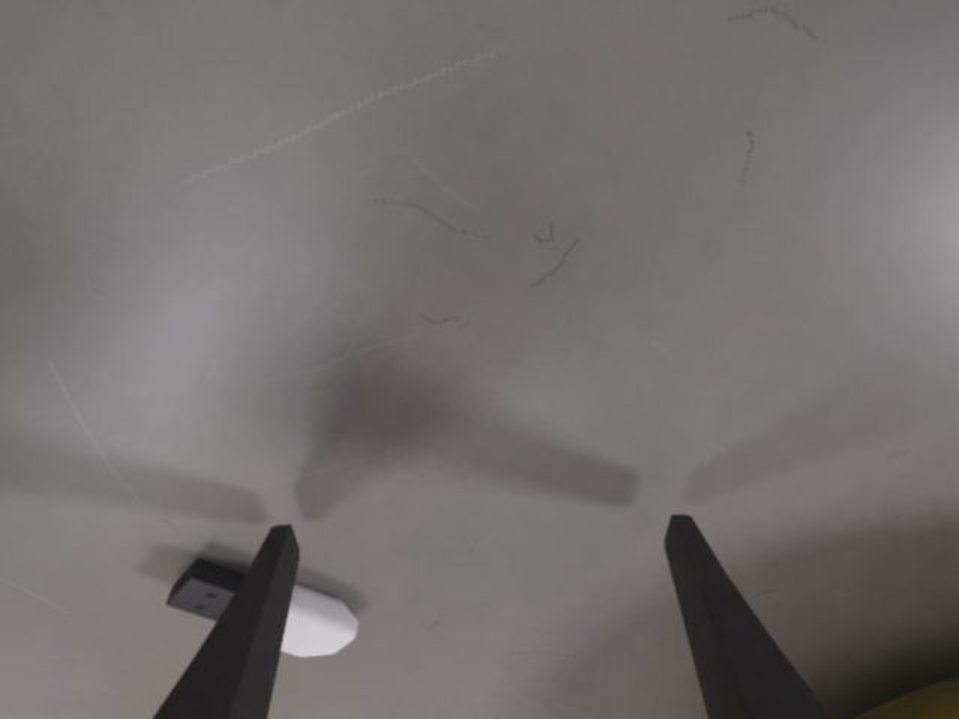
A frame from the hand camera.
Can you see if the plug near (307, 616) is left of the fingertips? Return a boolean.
true
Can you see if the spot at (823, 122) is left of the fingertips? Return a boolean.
false
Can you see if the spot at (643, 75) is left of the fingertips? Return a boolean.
false
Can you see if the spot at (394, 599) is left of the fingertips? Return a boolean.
true
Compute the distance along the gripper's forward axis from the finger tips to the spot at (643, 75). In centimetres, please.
about 0.5cm
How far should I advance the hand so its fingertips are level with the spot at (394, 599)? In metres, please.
about 0.005m
